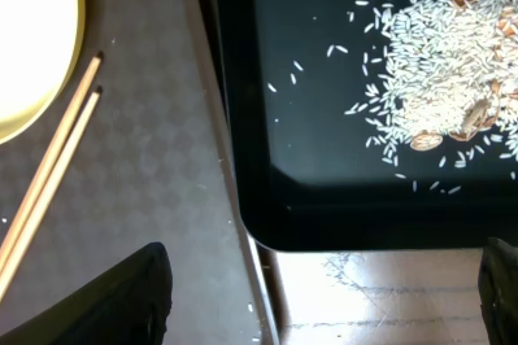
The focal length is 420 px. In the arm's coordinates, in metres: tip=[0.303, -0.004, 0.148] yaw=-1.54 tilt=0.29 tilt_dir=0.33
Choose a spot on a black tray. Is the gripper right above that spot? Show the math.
Black tray: at (325, 199)
Going straight down, the gripper lands at: (341, 143)
Error right in the picture ≈ -0.010 m
Error up in the picture ≈ -0.035 m
Picture right, in the arm's axes = (cos(yaw), sin(yaw)) = (cos(-1.54), sin(-1.54)) = (0.031, -1.000)
Picture up, in the arm's axes = (-sin(yaw), cos(yaw)) = (1.000, 0.031)
Move = error right × picture right + error up × picture up = -0.010 × (0.031, -1.000) + (-0.035) × (1.000, 0.031) = (-0.035, 0.009) m
Goal = tip + move = (0.303, -0.004) + (-0.035, 0.009) = (0.268, 0.005) m
Length of the move = √((-0.035)² + 0.009²) = 0.036 m
Lined up (within 0.02 m)? 0.036 ≥ 0.02, so no
